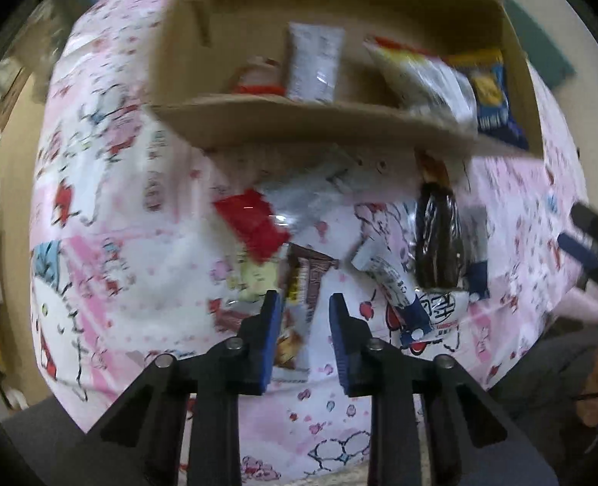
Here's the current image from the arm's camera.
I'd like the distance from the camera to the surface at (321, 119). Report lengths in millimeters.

About 90 millimeters.

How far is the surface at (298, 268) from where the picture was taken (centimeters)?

Roughly 13.8 centimeters.

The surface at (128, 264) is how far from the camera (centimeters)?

It's 12.7 centimeters away.

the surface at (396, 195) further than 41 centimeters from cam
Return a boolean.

False

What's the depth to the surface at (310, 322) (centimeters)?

It's about 13.5 centimeters away.

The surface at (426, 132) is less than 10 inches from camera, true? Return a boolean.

True

